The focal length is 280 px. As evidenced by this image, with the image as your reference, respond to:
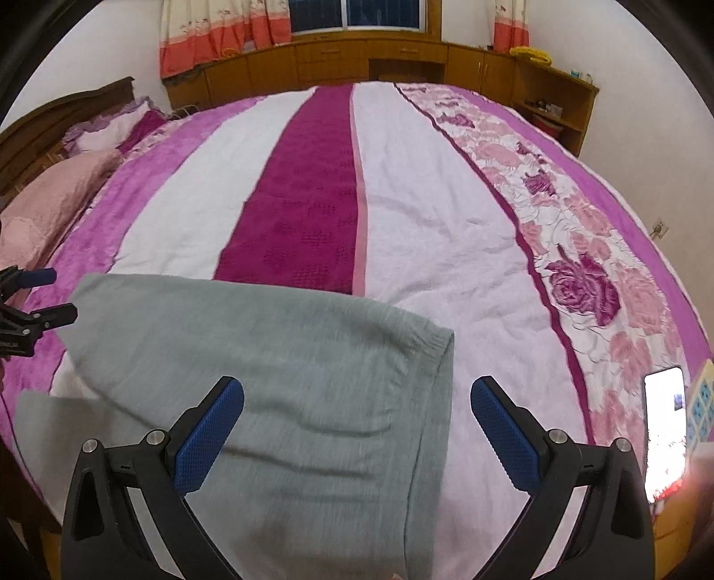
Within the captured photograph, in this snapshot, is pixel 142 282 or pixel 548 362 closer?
pixel 548 362

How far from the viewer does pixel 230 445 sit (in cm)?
17.8

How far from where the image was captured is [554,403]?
18.4 cm

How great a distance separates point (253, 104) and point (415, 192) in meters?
1.075

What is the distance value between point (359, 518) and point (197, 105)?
103.73 inches

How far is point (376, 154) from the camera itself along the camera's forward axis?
1.486 feet

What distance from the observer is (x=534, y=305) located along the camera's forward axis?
243 mm

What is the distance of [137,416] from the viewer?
182mm

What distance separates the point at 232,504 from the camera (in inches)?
5.71

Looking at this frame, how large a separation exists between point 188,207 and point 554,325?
0.571 metres

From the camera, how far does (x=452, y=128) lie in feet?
1.772

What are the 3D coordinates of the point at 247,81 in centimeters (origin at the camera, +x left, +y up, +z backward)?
(84.9, 169.5, -149.6)

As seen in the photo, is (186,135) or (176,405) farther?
(186,135)

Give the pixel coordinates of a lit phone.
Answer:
[665, 428]

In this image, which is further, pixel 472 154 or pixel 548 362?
pixel 472 154

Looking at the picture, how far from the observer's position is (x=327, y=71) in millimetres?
1512

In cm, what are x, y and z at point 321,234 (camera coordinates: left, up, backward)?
(4.3, 7.9, -32.3)

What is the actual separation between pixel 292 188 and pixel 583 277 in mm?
435
